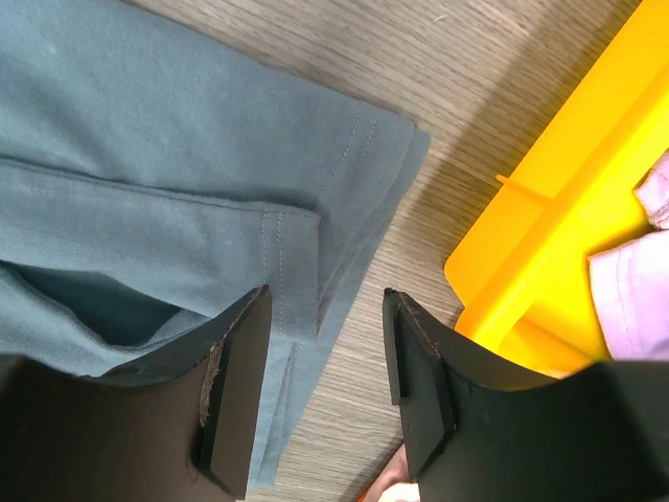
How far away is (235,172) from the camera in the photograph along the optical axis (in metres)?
0.161

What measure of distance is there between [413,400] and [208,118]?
0.392 feet

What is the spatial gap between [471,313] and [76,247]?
0.153 m

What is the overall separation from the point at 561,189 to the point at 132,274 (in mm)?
163

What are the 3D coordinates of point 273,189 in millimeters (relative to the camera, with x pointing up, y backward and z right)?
(25, -166, -25)

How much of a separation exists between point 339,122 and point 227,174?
0.048 metres

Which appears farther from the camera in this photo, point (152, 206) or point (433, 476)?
point (152, 206)

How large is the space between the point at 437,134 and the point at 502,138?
0.029 meters

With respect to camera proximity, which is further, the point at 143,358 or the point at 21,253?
the point at 21,253

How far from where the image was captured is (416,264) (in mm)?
191

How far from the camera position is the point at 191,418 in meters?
0.069

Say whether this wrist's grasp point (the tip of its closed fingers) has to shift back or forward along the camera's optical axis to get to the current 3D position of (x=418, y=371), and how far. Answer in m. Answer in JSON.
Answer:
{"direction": "back", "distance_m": 0.055}

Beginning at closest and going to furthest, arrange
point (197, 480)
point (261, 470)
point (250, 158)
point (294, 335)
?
point (197, 480)
point (250, 158)
point (294, 335)
point (261, 470)

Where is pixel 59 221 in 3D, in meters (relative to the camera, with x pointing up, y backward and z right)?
(0.011, -0.158, -0.108)

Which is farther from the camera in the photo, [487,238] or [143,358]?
[487,238]

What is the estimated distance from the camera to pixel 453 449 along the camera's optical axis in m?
0.070

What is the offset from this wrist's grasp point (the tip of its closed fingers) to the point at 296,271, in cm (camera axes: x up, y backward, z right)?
(0.9, -2.4, -1.4)

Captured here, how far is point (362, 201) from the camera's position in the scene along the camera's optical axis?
166 mm

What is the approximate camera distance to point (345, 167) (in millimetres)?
159

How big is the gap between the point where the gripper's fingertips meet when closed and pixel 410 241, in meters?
0.056

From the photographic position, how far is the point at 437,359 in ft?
0.275

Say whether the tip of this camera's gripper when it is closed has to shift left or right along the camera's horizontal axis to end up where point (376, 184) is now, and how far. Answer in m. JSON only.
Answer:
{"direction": "right", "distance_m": 0.019}

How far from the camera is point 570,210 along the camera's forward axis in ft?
0.401

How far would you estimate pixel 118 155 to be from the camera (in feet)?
0.504

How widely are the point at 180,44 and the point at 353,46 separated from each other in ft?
0.201

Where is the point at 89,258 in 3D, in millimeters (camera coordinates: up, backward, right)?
(-3, -164, -99)

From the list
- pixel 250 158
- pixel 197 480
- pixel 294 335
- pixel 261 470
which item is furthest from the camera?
pixel 261 470
